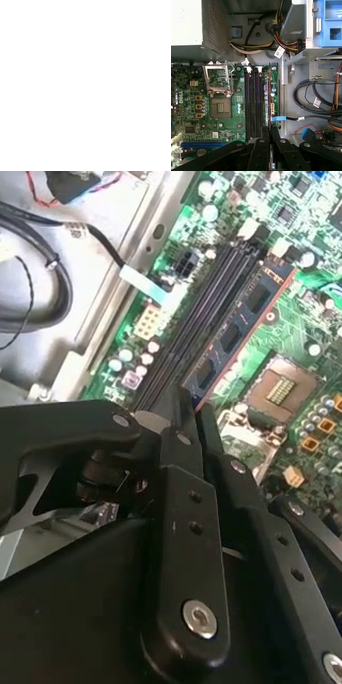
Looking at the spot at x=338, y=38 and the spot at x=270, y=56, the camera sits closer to the spot at x=338, y=38.
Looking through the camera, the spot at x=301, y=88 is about thirty centimetres away.
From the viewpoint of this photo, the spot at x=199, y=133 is thirty centimetres away.
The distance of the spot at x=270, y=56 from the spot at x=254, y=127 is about fifteen centimetres.
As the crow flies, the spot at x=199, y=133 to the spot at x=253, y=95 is fourteen centimetres.
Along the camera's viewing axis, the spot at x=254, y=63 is thirty centimetres out.
